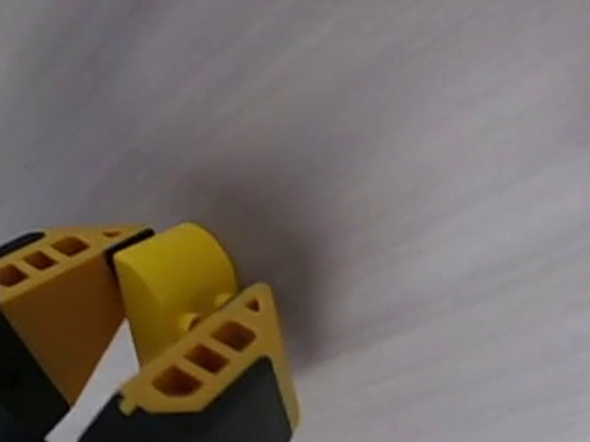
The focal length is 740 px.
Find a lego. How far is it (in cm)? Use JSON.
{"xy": [175, 282], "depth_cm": 20.7}
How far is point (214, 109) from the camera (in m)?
0.216
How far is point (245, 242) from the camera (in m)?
0.224
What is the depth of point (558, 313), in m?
0.165
